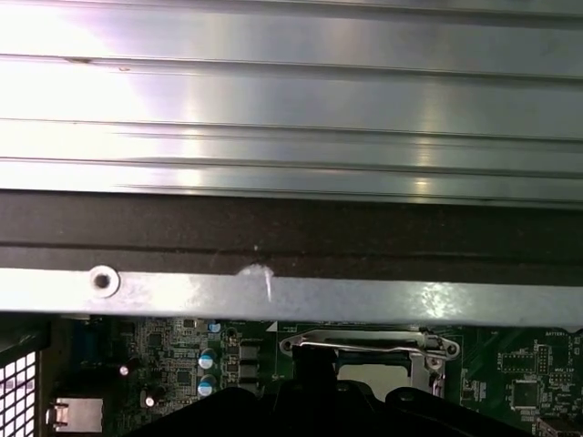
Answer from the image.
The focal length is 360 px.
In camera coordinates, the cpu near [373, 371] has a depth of 196 mm.
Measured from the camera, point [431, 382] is 200 mm away.
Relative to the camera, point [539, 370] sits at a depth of 208 mm.
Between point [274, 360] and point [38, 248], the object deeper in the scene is point [274, 360].
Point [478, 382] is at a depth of 207 mm.
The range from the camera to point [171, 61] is 224 mm.
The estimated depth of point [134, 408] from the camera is 202 mm.
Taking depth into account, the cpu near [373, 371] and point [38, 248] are 183 mm apart.
